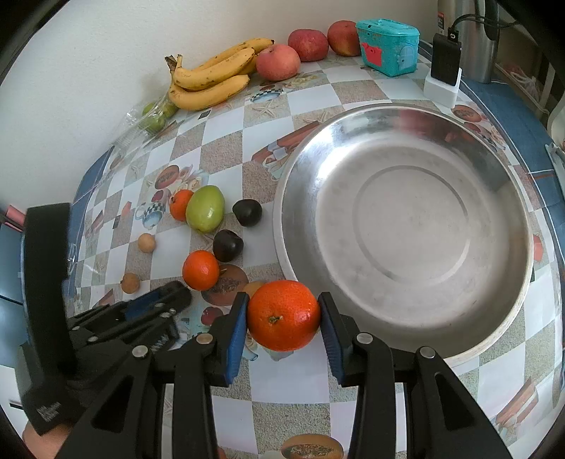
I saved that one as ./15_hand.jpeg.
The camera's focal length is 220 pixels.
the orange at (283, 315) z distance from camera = 9.8 cm.
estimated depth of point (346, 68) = 25.5 cm.
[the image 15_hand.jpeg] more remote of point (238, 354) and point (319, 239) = Point (319, 239).
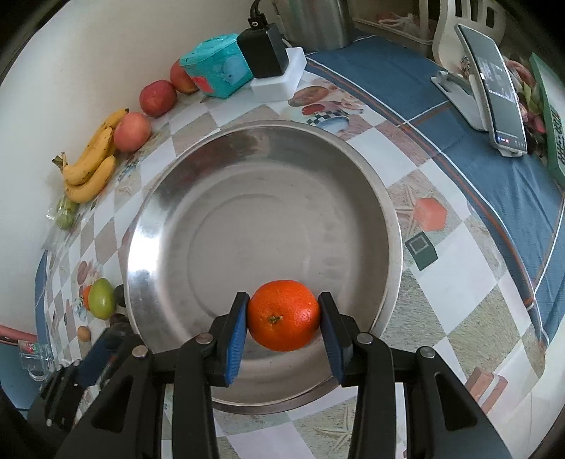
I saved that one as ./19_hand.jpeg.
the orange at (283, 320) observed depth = 9.7 cm.
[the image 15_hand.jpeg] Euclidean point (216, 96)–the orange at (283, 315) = 36.2 cm.
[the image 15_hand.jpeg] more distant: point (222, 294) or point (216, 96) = Point (216, 96).
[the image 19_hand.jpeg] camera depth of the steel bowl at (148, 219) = 19.0 cm.
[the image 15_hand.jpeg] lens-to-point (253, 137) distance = 24.7 cm.
